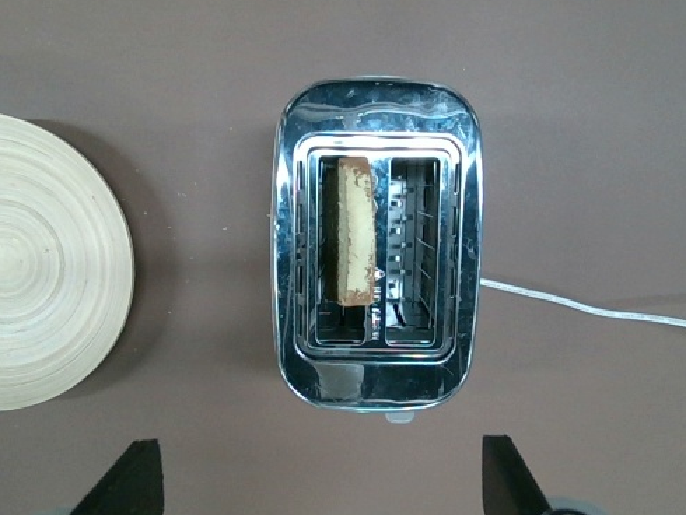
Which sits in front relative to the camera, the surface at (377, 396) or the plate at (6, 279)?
The surface at (377, 396).

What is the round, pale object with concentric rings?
It appears to be a round plate or board with a wood-like finish.

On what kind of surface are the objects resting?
The objects are resting on a plain, greyish-brown surface.

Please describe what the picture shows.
The picture shows, from above, a shiny metallic two-slot toaster with a slice of bread in its left slot and a pale cord extending to the right, a round, pale plate-like object at the left, and two dark gripper fingers at the bottom edge.

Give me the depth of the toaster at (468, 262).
0.403 m.

